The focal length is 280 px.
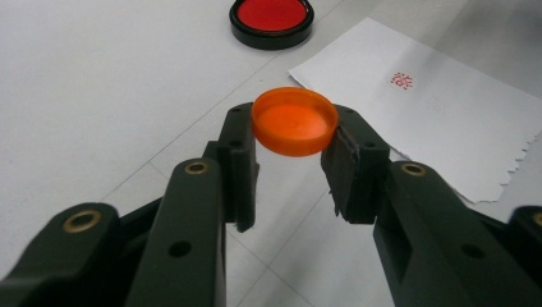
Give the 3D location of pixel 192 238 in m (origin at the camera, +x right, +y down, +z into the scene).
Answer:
(-0.014, 0.015, 0.048)

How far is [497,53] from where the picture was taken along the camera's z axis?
0.713ft

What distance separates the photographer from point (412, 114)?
183 mm

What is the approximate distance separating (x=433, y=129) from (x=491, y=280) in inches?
6.21

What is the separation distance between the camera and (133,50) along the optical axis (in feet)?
0.716

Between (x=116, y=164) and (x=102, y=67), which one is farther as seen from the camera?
(x=102, y=67)

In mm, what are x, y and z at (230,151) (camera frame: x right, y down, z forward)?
(-10, -1, 70)

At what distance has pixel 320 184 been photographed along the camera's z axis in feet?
0.516

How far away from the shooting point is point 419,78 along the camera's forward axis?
0.201 m

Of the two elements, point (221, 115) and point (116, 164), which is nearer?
point (116, 164)

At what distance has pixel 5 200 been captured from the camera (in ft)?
0.495

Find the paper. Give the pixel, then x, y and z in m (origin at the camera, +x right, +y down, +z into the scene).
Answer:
[449, 122], at (0.116, -0.021, 0.180)

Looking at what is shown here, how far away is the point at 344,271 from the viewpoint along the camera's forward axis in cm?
13.3

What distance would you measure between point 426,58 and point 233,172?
0.682 ft

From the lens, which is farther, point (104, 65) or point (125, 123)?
point (104, 65)

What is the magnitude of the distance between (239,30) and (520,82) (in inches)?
8.29

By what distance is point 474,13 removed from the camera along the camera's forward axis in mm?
245

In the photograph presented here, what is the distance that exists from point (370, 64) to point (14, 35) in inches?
11.34
